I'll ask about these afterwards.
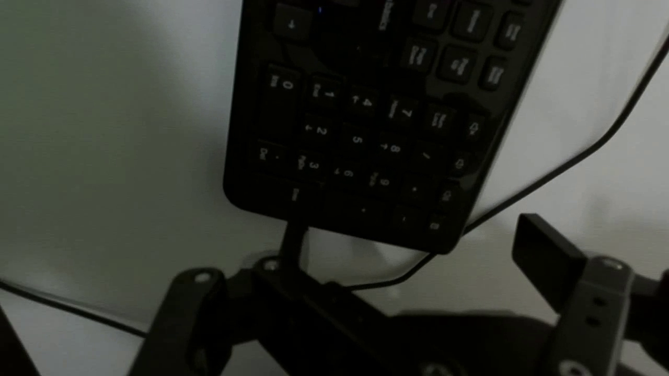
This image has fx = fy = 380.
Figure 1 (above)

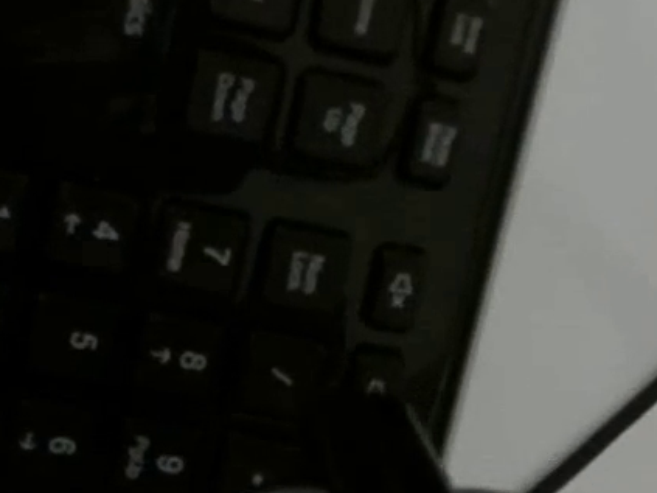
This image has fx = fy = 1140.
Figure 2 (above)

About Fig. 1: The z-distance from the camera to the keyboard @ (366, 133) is 192 millimeters.
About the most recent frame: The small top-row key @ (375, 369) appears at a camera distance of 209 millimeters.
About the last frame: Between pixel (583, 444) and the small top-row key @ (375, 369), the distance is 69 millimeters.
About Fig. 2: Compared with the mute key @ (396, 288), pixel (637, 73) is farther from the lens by 39 millimeters.
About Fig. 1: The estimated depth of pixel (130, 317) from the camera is 265 millimeters.
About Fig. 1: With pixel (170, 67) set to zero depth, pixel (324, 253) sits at 55 millimeters.
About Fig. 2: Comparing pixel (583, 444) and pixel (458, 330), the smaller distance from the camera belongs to pixel (458, 330).
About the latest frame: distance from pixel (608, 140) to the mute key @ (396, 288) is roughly 65 millimeters
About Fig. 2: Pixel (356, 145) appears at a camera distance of 203 millimeters.
